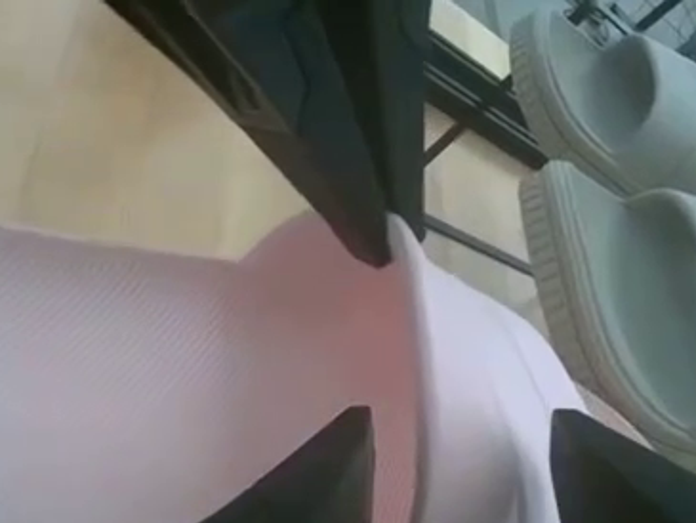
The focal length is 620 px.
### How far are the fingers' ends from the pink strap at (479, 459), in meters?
0.006 m

